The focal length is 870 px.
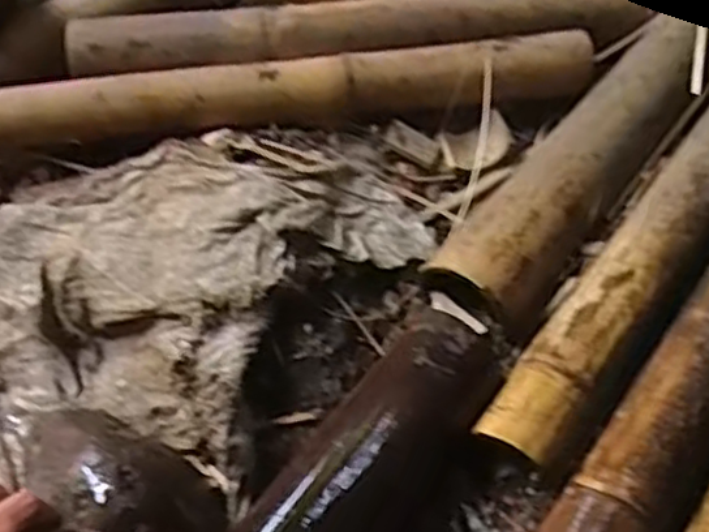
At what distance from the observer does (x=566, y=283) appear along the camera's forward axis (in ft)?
2.173

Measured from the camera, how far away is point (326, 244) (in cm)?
66.7

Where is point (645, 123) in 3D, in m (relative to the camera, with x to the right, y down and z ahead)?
(0.242, -0.119, 0.731)

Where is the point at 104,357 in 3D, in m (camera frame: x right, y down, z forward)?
(-0.205, 0.075, 0.712)

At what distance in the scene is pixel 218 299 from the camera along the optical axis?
63.7cm

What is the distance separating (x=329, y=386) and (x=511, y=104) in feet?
1.032

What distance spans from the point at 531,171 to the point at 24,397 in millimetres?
446

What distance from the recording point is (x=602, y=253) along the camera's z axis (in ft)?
2.193

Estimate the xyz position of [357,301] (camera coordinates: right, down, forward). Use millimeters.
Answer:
(3, 28, 688)

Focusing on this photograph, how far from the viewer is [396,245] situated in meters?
0.702

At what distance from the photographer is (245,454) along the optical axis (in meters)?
0.608

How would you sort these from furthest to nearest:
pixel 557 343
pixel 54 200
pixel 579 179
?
pixel 54 200
pixel 579 179
pixel 557 343

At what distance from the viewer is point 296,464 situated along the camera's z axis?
563mm

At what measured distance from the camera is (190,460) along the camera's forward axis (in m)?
0.634

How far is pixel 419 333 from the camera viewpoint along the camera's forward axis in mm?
605

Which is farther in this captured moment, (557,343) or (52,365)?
(52,365)

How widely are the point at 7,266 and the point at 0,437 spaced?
0.142 m

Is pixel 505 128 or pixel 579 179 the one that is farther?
pixel 505 128

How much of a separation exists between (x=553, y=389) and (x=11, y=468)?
1.341ft

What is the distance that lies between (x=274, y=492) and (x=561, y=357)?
0.703 feet

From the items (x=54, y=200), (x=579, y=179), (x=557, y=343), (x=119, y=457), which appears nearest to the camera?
(x=119, y=457)

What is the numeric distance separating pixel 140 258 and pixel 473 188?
0.279 metres

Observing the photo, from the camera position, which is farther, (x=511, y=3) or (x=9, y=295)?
(x=511, y=3)
